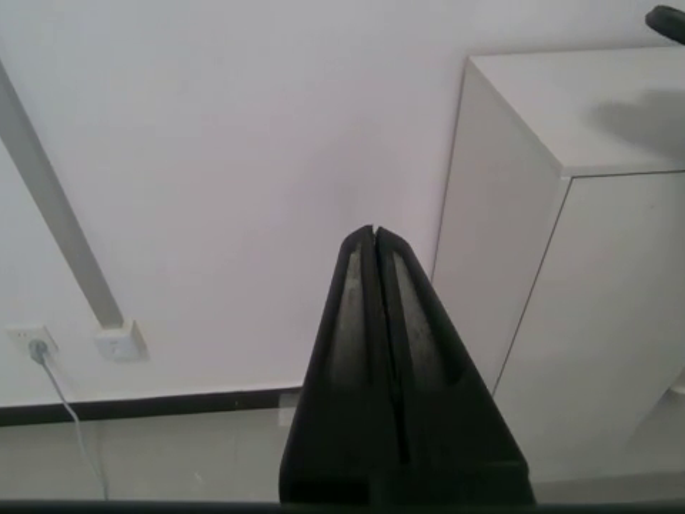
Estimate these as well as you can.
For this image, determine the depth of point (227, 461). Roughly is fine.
94 centimetres
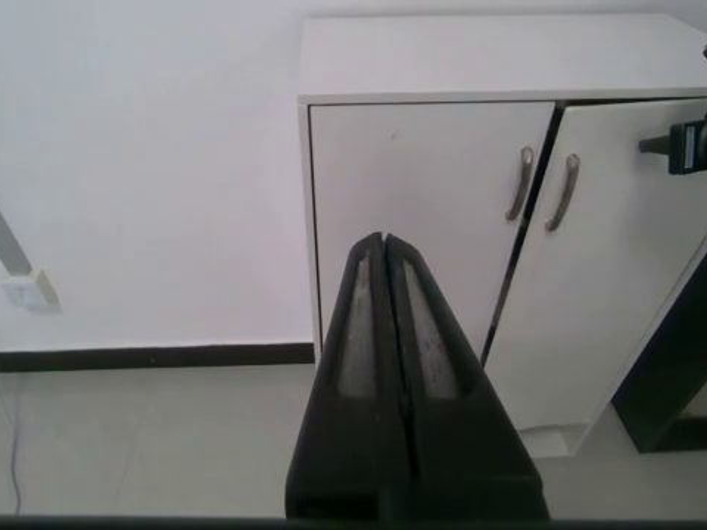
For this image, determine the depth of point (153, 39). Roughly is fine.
66 centimetres
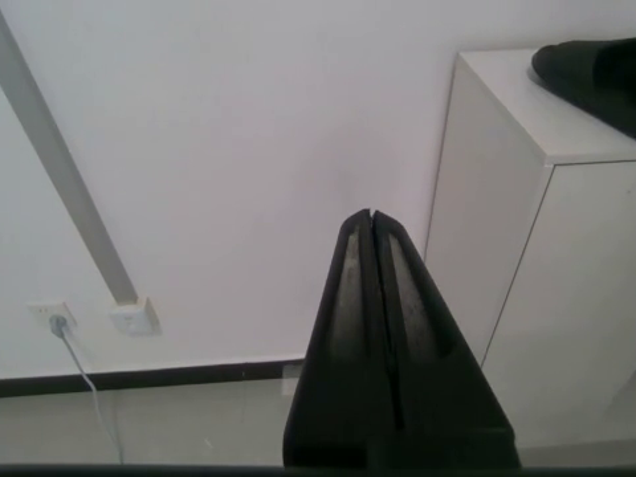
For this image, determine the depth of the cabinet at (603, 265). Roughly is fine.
43 centimetres
